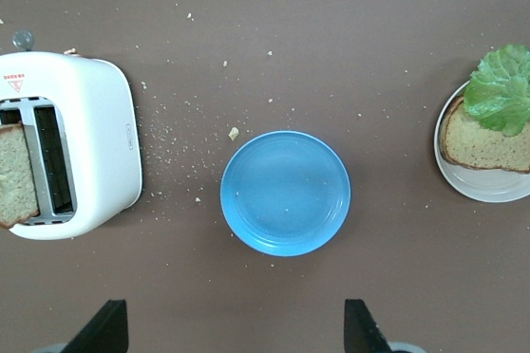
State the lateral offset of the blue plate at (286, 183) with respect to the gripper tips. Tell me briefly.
Maybe 0.050 m to the right.
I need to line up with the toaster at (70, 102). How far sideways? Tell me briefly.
Close to 0.204 m to the left.
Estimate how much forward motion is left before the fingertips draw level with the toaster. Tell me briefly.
0.258 m or so.
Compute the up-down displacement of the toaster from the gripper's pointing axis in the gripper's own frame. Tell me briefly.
0.115 m up in the tool frame.
